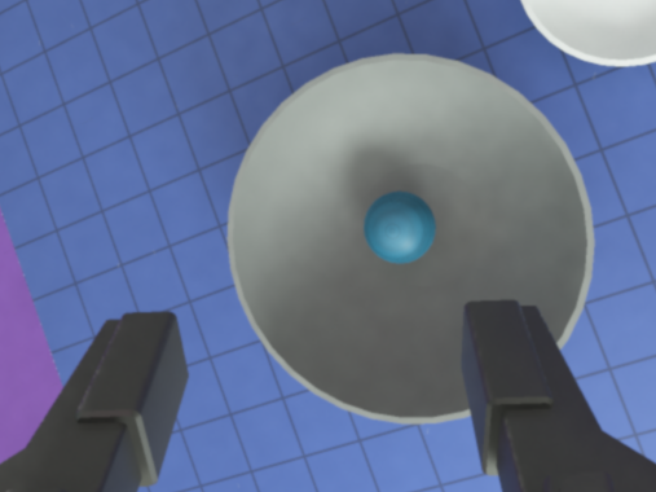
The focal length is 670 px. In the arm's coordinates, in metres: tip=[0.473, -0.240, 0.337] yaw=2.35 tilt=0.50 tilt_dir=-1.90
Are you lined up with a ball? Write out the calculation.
Ball: at (399, 227)
Going straight down, the gripper lands at: (474, 199)
Error right in the picture ≈ -0.036 m
Error up in the picture ≈ -0.011 m
Picture right, in the arm's axes = (cos(yaw), sin(yaw)) = (cos(2.35), sin(2.35)) = (-0.703, 0.711)
Picture up, in the arm's axes = (-sin(yaw), cos(yaw)) = (-0.711, -0.703)
Move = error right × picture right + error up × picture up = -0.036 × (-0.703, 0.711) + (-0.011) × (-0.711, -0.703) = (0.033, -0.018) m
New position = tip + move = (0.473, -0.240) + (0.033, -0.018) = (0.506, -0.258) m
Length of the move = √(0.033² + (-0.018)²) = 0.038 m
Lined up (within 0.02 m)? 0.038 ≥ 0.02, so no
